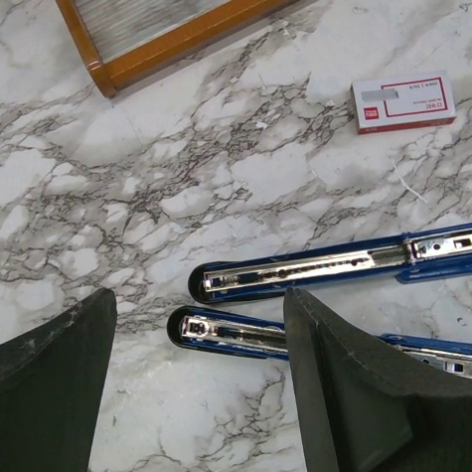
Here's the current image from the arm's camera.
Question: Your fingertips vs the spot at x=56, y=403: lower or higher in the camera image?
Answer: Higher.

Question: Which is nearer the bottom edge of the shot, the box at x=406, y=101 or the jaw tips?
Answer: The jaw tips.

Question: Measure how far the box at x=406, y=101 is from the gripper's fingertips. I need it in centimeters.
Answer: 24.7 centimeters.

